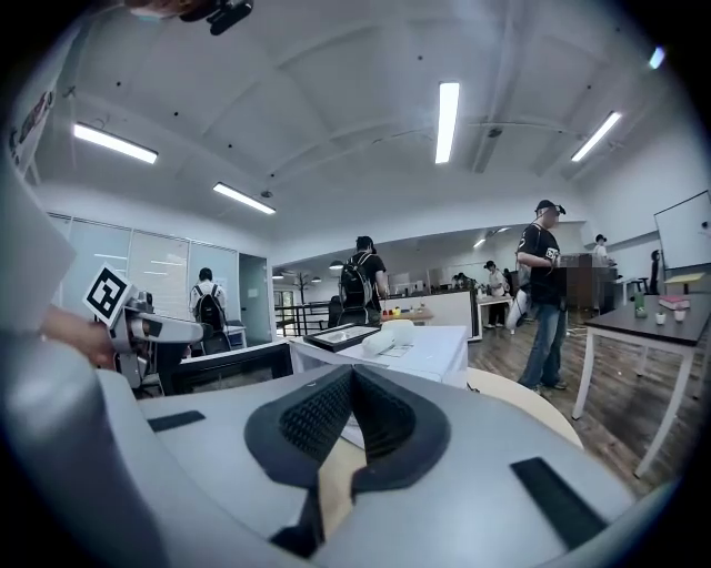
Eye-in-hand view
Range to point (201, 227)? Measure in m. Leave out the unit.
2.75
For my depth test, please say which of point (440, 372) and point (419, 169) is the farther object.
point (419, 169)
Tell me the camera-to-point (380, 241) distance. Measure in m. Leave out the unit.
3.33
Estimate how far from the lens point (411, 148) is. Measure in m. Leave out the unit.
2.54
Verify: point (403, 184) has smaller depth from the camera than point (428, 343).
no
